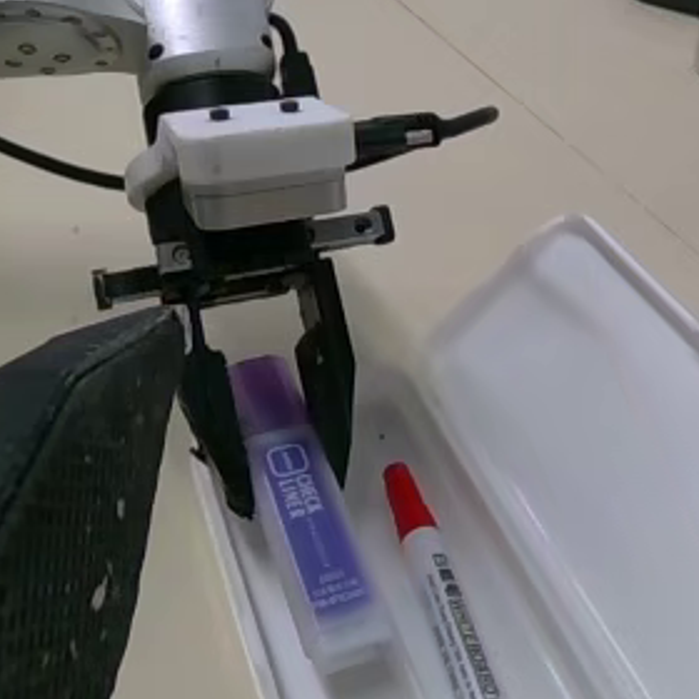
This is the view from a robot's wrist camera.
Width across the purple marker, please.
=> Looks like 2.5 centimeters.
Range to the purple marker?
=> Somewhere near 27.0 centimeters.
